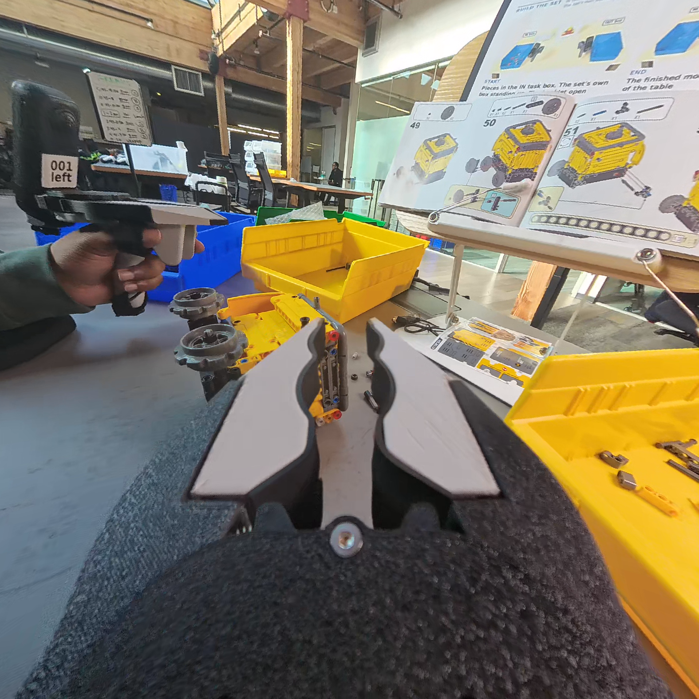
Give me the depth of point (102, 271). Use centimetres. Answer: 31.2 centimetres
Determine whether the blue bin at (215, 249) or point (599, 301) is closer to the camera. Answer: the blue bin at (215, 249)
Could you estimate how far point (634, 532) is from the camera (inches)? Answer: 5.9 inches
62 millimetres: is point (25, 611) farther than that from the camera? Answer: yes
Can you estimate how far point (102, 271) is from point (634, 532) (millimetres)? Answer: 474 millimetres
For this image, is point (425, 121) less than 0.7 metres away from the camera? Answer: yes
